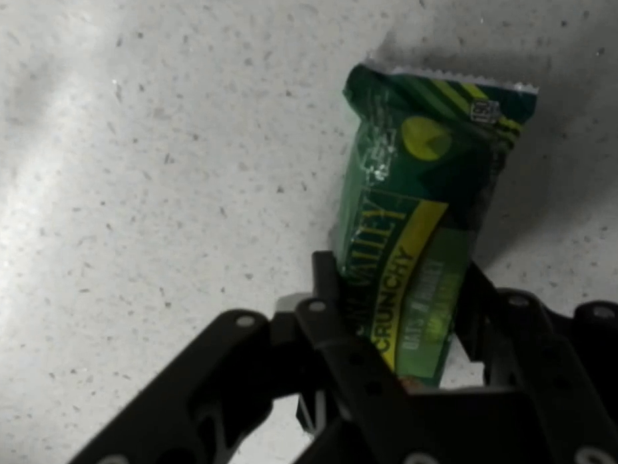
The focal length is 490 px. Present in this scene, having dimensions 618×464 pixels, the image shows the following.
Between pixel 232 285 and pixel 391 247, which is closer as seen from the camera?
pixel 391 247

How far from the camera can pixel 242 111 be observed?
0.493 feet

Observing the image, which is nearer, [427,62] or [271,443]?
[427,62]

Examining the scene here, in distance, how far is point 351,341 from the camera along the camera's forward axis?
0.345 ft

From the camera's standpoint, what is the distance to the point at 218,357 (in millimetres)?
106

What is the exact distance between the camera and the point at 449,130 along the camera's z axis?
0.13 meters

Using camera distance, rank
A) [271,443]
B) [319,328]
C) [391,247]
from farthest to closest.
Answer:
[271,443]
[391,247]
[319,328]

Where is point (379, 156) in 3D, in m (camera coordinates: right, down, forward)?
(0.019, -0.020, 0.129)

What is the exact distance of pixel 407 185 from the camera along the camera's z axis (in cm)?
13.0

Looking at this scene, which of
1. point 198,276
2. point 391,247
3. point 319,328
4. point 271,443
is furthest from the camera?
point 271,443

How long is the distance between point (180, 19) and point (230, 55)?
1.7 centimetres

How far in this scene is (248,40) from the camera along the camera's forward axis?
14.2 centimetres

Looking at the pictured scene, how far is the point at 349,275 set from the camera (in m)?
0.14

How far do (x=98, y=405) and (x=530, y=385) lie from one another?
0.556 feet

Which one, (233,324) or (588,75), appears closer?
(233,324)

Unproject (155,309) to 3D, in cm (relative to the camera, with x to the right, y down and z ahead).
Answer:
(-5.6, 2.9, 17.8)

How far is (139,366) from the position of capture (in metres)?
0.19

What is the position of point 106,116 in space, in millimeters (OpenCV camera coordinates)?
(-63, -36, 150)

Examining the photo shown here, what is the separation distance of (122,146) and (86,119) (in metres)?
0.01

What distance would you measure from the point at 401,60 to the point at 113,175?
0.10m

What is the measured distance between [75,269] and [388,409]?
0.13 meters

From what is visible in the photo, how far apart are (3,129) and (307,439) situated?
161mm

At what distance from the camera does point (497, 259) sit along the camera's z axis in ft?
0.57
